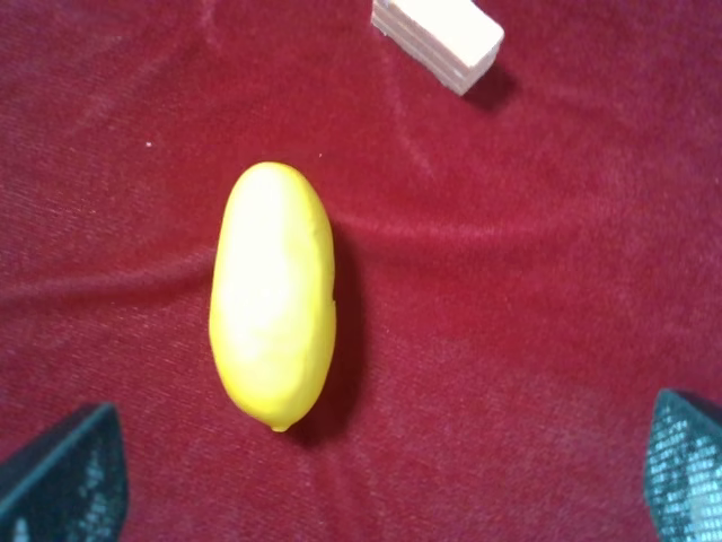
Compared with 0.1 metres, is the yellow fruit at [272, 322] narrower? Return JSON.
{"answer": true}
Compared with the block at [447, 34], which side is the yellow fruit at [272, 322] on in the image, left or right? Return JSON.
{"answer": "left"}
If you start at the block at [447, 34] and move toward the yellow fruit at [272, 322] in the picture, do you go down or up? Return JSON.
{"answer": "down"}
